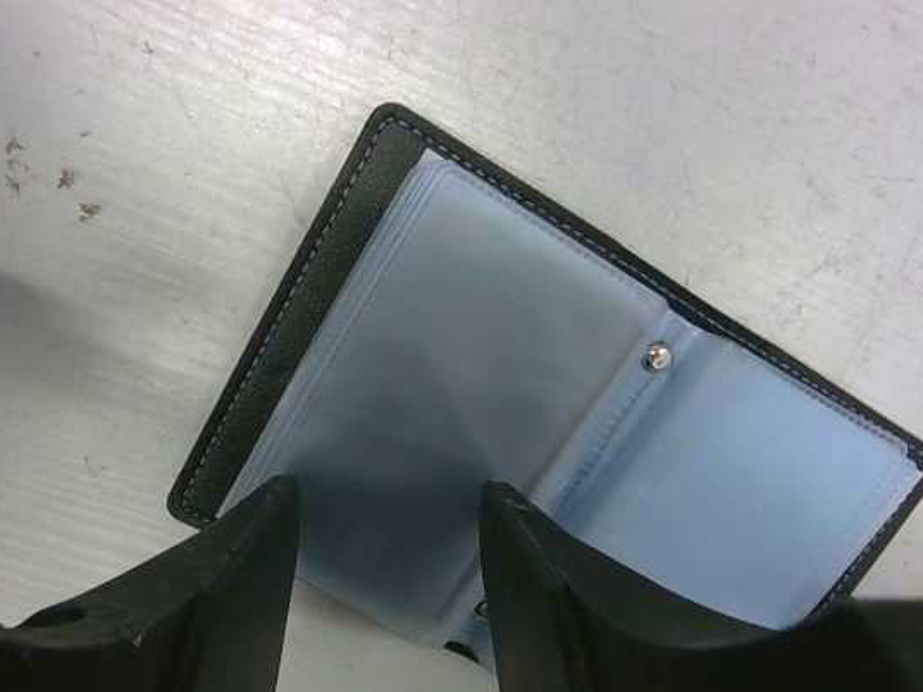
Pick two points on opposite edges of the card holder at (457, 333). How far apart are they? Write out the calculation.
True size ~ 15.0 cm
Opposite edges: (273, 303), (825, 599)
Size in the image = sqrt((825 - 273)**2 + (599 - 303)**2) = 626 px
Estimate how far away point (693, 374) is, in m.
0.151
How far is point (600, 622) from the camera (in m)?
0.071
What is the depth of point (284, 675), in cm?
17.5
